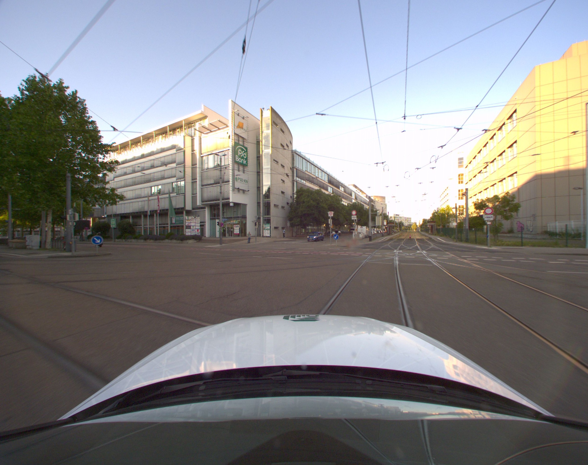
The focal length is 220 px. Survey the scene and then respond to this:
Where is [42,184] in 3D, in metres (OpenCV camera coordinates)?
(-21.08, -3.81, 18.14)

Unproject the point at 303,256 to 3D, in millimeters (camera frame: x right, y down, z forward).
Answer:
(355, 1674, 14713)

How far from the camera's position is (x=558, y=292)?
542 centimetres

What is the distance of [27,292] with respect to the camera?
6366 mm

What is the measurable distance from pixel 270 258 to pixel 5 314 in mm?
10268

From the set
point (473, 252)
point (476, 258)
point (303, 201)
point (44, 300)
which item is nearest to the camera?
point (44, 300)

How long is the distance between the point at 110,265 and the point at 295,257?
10205mm

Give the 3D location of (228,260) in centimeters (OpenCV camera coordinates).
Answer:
(-416, 174, 1314)

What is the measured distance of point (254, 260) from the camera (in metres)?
13.2

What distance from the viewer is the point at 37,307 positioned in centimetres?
496

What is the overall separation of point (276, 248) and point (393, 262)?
45.0 feet

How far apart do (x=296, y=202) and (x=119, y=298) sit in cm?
4208

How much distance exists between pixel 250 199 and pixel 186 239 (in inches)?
572

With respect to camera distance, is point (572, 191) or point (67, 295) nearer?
point (67, 295)

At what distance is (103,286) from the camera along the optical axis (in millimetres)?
6914

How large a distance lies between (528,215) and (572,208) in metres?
4.09

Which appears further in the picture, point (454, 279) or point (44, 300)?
point (454, 279)

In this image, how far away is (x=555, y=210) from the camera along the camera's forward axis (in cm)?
2709

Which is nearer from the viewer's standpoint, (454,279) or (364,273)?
(454,279)

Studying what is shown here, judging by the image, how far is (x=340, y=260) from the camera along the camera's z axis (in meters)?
12.3

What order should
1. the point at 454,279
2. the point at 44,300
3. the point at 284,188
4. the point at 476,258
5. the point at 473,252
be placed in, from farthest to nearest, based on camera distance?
the point at 284,188 > the point at 473,252 > the point at 476,258 > the point at 454,279 > the point at 44,300

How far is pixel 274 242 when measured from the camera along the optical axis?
35637 millimetres

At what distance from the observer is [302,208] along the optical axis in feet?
144
